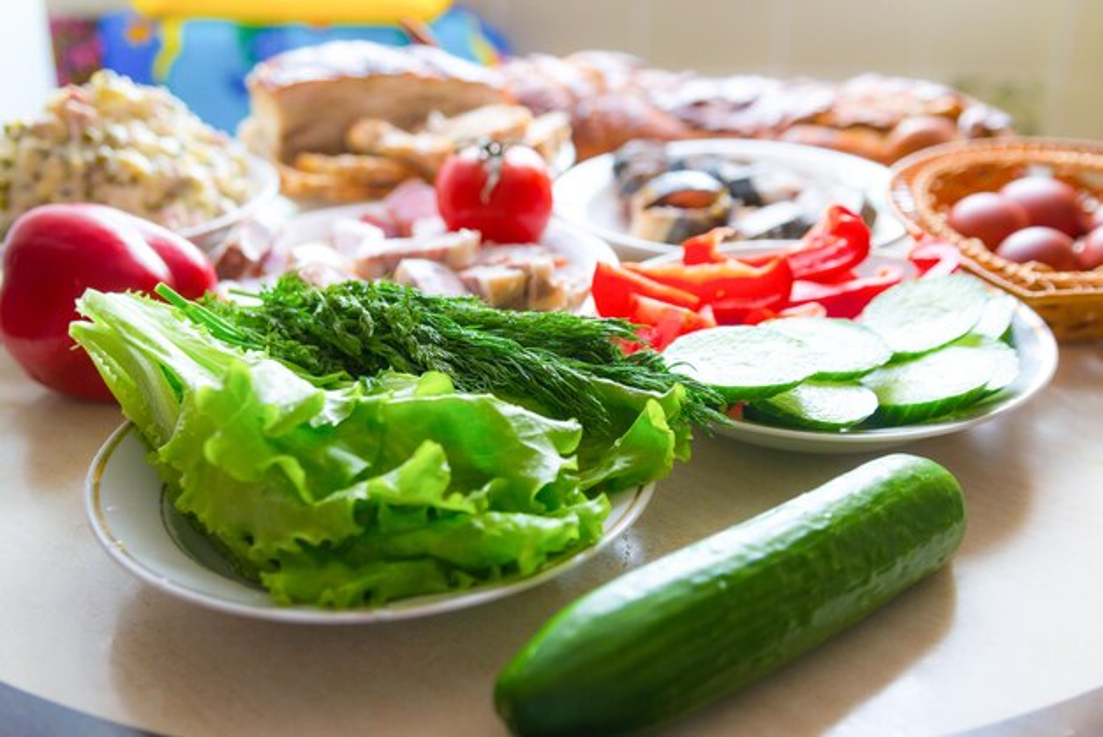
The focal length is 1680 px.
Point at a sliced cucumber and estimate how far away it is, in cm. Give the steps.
Position in the image: (742, 360)
Edges: (663, 355), (816, 367)
Span in pixels = √((816 - 663)² + (367 - 355)²) = 153 px
True span ≈ 6.2 cm
Depth = focal length · true span / span in pixels = 1680 · 6.2 / 153 = 68.1 cm
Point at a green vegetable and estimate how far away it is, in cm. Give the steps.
Position in the image: (356, 466)
Edges: (76, 339), (599, 519)
Span in pixels = √((599 - 76)² + (519 - 339)²) = 553 px
True span ≈ 18.9 cm
Depth = focal length · true span / span in pixels = 1680 · 18.9 / 553 = 57.4 cm
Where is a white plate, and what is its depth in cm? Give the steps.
Position in the image: (217, 584)
Edges: (90, 521), (608, 542)
Span in pixels = √((608 - 90)² + (542 - 521)²) = 518 px
True span ≈ 18.5 cm
Depth = focal length · true span / span in pixels = 1680 · 18.5 / 518 = 60.0 cm
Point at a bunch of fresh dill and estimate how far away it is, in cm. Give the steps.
Position in the image: (450, 344)
Edges: (170, 297), (719, 397)
Span in pixels = √((719 - 170)² + (397 - 297)²) = 558 px
True span ≈ 21.8 cm
Depth = focal length · true span / span in pixels = 1680 · 21.8 / 558 = 65.6 cm
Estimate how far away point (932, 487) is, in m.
0.616
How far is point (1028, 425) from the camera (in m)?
0.751
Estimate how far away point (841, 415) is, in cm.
66.5
